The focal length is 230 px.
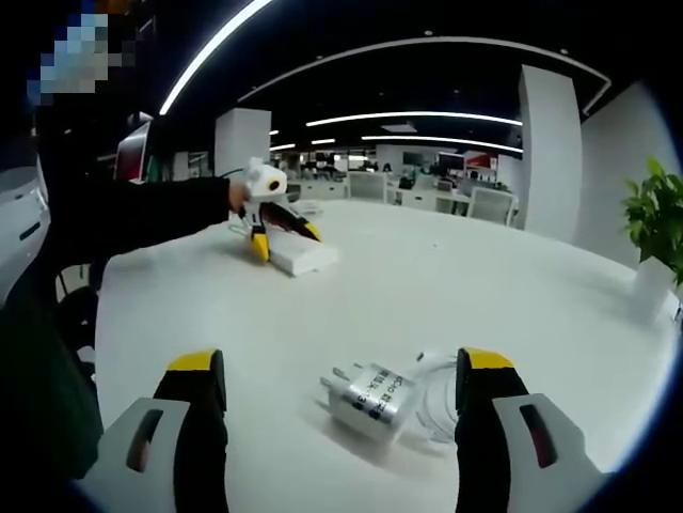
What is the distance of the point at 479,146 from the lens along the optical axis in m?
4.232

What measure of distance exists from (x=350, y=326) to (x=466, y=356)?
0.149 m

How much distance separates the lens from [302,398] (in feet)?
0.464

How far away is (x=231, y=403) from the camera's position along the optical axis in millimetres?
127

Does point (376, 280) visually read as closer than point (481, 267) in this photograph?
Yes

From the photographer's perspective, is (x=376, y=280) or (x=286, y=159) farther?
(x=286, y=159)

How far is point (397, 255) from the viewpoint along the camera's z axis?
1.391 feet

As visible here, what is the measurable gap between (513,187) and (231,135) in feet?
21.356

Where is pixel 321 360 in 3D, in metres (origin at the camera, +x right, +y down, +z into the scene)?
(-0.016, 0.091, 0.181)

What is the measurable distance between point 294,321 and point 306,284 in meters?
0.083

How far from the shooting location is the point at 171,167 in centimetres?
421.2

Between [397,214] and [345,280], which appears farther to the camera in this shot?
[397,214]

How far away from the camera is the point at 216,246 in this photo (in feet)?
1.523

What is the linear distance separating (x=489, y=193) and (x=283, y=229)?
1.957 meters

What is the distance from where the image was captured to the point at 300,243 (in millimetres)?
387

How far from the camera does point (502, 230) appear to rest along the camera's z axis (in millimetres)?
700

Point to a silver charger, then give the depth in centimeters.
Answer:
[368,398], 10.2 centimeters

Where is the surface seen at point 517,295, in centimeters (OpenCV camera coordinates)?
(27.5, 6.3, 26.9)
